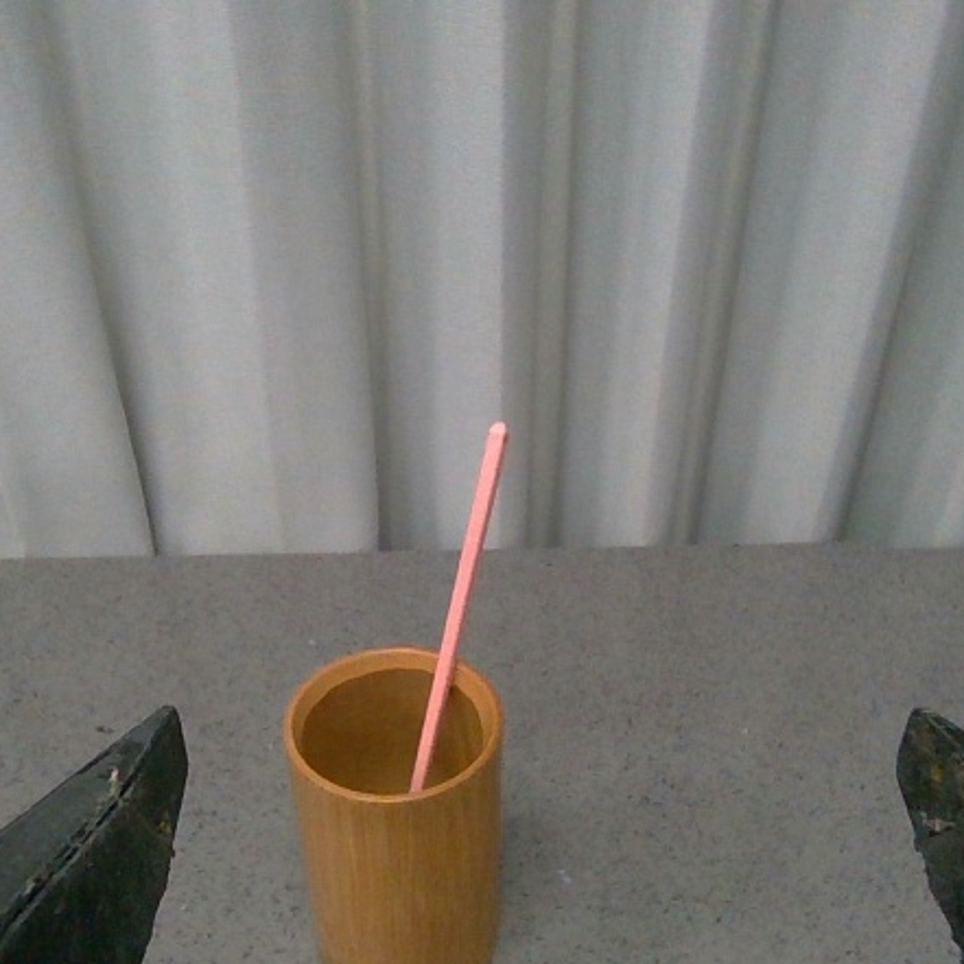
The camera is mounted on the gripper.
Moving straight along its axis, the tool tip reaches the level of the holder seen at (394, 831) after 13 cm.
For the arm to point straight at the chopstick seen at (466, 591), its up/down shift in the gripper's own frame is 12 cm down.
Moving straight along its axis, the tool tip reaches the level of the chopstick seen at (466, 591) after 21 cm.
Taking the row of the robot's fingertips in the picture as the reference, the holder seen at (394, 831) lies below it.
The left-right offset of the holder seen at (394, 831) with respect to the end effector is 3 cm to the left.
